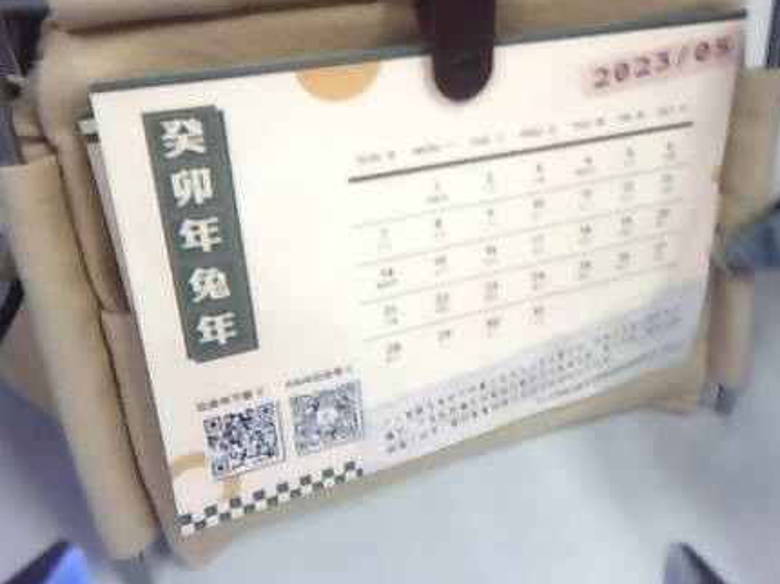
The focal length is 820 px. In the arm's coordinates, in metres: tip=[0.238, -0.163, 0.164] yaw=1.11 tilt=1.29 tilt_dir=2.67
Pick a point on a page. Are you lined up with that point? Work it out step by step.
Page: pixel (436, 258)
Spot straight below the gripper: below the image
Gap right in the image: about 0.008 m
Gap up in the image: about 0.099 m
Image right, in the arm's axes = (cos(yaw), sin(yaw)) = (cos(1.11), sin(1.11)) = (0.445, 0.896)
Image up, in the arm's axes = (-sin(yaw), cos(yaw)) = (-0.896, 0.445)
Move = gap right * image right + gap up * image up = 0.008 * (0.445, 0.896) + 0.099 * (-0.896, 0.445) = (-0.085, 0.051) m
Goal = tip + move = (0.238, -0.163) + (-0.085, 0.051) = (0.153, -0.112) m
Distance to move = sqrt((-0.085)^2 + 0.051^2) = 0.099 m
Lined up (within 0.02 m)? 0.099 >= 0.02, so no
